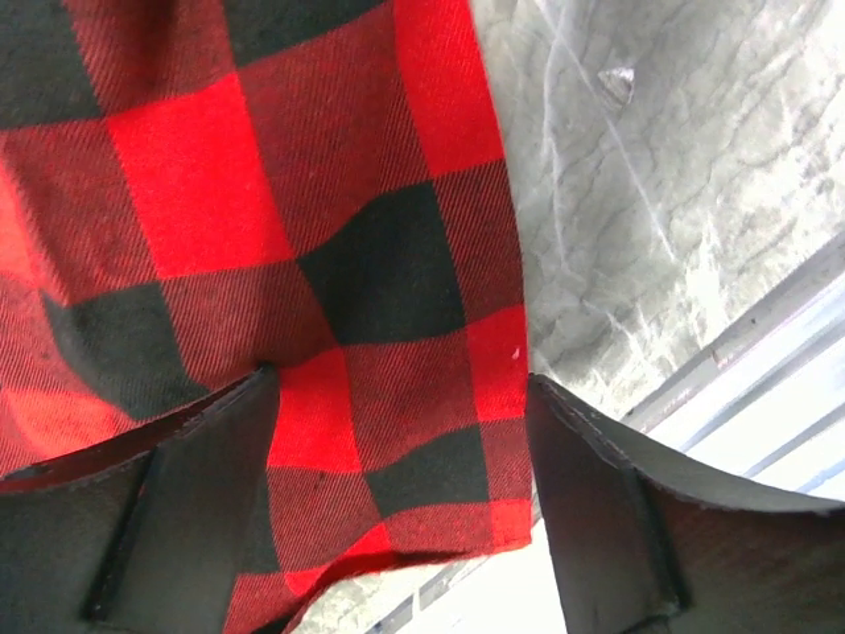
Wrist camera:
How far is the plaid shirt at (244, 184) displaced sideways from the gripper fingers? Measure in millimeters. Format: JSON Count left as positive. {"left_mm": 36}
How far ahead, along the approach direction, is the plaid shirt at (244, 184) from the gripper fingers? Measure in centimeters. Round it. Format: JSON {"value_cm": 2}
